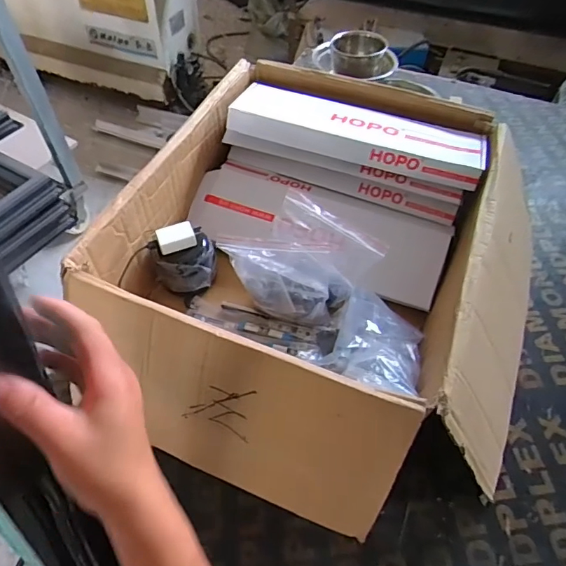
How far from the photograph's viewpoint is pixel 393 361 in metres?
0.554

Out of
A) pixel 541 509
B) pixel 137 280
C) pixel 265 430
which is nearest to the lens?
pixel 265 430

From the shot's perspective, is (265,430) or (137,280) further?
(137,280)

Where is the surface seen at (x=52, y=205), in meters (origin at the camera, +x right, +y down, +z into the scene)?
(-0.817, -0.275, 1.600)

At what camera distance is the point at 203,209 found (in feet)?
2.597

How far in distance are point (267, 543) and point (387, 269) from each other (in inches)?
17.49

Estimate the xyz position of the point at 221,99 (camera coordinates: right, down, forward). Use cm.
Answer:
(-10.5, -31.5, 77.3)

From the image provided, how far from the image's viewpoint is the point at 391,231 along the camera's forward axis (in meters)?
0.767

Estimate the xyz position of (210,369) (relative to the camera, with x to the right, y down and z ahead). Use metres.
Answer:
(-0.080, 0.095, 0.495)

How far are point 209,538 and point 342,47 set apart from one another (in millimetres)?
1107

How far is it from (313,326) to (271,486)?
0.239 meters

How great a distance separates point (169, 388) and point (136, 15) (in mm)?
2260

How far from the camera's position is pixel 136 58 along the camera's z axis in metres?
2.393

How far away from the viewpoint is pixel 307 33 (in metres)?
2.271

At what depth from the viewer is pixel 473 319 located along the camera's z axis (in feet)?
1.686

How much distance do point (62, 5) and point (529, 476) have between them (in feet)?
9.294

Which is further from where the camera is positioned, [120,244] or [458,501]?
[120,244]

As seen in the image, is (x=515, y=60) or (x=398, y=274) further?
(x=515, y=60)

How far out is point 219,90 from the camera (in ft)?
2.539

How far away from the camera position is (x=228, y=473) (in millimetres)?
550

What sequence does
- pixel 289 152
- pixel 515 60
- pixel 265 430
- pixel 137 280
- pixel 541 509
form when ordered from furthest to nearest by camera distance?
pixel 515 60, pixel 289 152, pixel 137 280, pixel 541 509, pixel 265 430

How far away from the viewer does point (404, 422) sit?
43.5cm

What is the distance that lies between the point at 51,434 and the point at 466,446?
1.327ft
